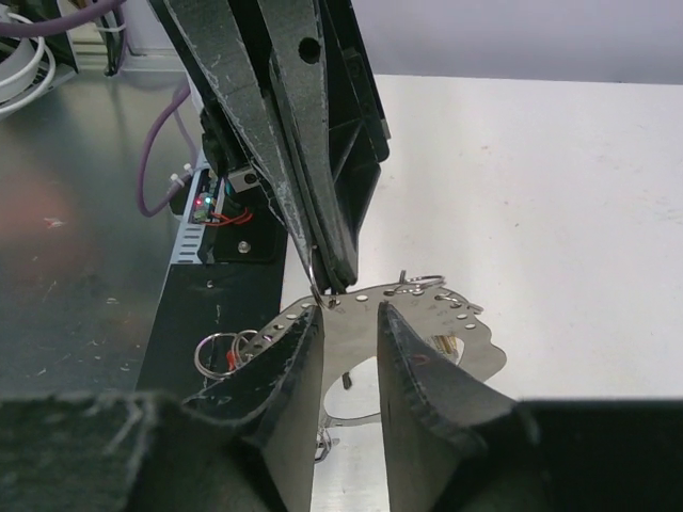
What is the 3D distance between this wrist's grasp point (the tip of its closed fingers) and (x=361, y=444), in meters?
0.297

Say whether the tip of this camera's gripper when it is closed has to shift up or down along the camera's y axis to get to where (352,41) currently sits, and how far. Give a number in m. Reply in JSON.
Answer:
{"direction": "up", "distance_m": 0.110}

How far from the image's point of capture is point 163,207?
56.2cm

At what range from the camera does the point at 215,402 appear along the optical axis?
0.243ft

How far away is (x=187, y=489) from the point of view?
37 mm

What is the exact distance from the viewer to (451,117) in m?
0.654

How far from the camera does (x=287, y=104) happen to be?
15.9 centimetres

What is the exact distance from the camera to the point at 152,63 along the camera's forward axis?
0.723 metres

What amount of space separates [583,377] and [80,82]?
774mm

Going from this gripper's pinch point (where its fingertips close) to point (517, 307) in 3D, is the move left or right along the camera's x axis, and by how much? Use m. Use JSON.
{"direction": "right", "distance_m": 0.183}

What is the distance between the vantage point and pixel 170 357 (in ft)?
1.485

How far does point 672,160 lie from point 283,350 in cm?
69.9

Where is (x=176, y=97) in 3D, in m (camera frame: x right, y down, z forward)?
(-0.233, -0.224, 0.657)

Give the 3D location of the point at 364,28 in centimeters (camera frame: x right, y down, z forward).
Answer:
(3.6, -35.3, 71.3)

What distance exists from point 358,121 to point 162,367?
350 millimetres

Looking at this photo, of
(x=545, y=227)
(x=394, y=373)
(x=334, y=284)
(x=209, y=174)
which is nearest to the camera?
(x=394, y=373)

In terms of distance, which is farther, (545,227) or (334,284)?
(545,227)

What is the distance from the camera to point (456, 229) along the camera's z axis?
0.540 meters

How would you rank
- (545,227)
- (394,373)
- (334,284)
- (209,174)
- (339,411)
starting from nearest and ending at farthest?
(394,373)
(334,284)
(339,411)
(545,227)
(209,174)

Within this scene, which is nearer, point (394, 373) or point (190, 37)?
point (394, 373)

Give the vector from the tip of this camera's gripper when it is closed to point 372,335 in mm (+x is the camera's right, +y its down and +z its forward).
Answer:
(9, 10, 17)

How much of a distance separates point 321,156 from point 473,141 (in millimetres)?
521

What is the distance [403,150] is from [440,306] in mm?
484

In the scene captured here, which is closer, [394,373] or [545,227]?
[394,373]

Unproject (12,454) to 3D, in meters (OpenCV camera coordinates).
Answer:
(-0.022, 0.013, 0.031)

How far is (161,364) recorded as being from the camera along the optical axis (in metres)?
0.449

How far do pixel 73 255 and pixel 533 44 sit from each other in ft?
2.351
